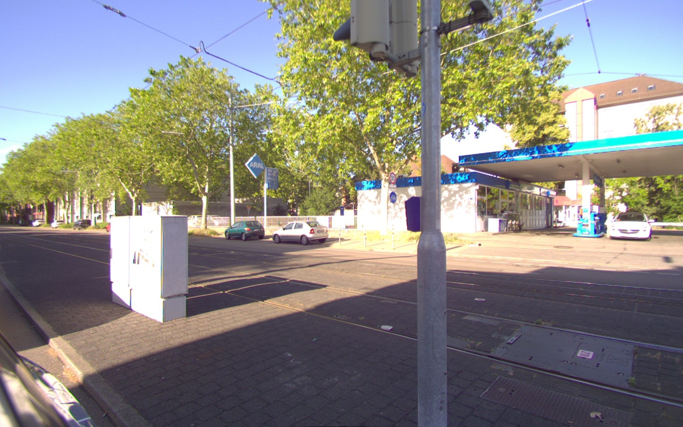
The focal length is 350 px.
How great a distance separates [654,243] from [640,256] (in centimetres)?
589

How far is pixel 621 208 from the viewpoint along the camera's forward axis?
50.0m

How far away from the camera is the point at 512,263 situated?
11.5 m

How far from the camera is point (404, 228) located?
26.1 meters

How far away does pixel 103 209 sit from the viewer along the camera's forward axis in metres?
64.5

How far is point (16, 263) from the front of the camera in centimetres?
1229

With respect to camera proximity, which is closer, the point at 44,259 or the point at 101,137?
the point at 44,259

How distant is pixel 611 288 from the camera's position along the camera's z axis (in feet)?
21.6

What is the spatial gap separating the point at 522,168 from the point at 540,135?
30.2 meters

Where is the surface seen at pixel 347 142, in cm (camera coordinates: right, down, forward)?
(77, -444, 2335)

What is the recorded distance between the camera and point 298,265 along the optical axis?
10.3 meters

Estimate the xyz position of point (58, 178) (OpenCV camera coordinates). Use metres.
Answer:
(-46.72, -5.46, 59.78)

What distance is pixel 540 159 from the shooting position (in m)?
21.1

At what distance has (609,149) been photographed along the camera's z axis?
18017 millimetres

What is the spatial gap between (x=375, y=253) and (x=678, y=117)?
4761 centimetres

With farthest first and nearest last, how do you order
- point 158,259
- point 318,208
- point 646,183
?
point 646,183, point 318,208, point 158,259

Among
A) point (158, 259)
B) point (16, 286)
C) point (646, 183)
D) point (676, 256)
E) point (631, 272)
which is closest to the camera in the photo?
point (158, 259)

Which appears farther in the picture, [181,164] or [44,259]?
[181,164]

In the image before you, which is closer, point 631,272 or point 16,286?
point 16,286

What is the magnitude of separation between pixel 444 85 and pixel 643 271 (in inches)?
433

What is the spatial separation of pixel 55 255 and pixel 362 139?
16629 millimetres

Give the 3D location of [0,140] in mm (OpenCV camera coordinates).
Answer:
(-18131, -3777, 19177)

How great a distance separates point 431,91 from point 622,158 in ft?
82.0
